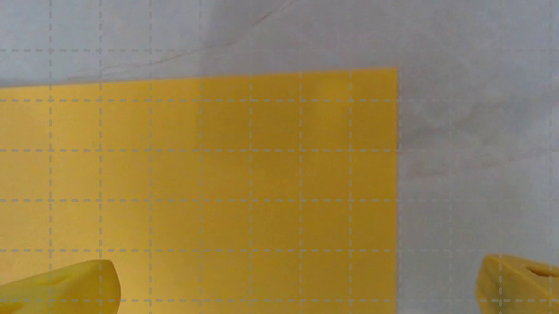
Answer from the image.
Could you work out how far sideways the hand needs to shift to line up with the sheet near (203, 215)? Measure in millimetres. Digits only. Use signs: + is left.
35
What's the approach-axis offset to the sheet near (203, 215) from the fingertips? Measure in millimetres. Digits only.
42
